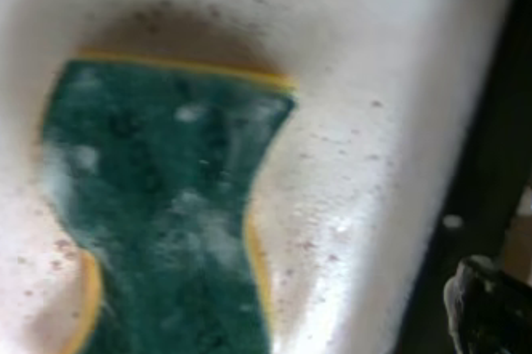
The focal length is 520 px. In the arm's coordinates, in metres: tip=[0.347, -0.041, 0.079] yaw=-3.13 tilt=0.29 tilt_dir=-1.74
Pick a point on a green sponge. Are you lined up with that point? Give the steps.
Green sponge: at (159, 130)
Spot straight below the gripper: (185, 188)
Offset right in the image ≈ -0.008 m
Offset up in the image ≈ 0.017 m
Image right, in the arm's axes = (cos(yaw), sin(yaw)) = (cos(-3.13), sin(-3.13)) = (-1.000, -0.012)
Image up, in the arm's axes = (-sin(yaw), cos(yaw)) = (0.012, -1.000)
Move = offset right * image right + offset up * image up = -0.008 * (-1.000, -0.012) + 0.017 * (0.012, -1.000) = (0.008, -0.017) m
New position = tip + move = (0.347, -0.041) + (0.008, -0.017) = (0.355, -0.058) m
Length of the move = sqrt(0.008^2 + (-0.017)^2) = 0.019 m
Lined up (within 0.02 m)? 0.019 < 0.02, so yes
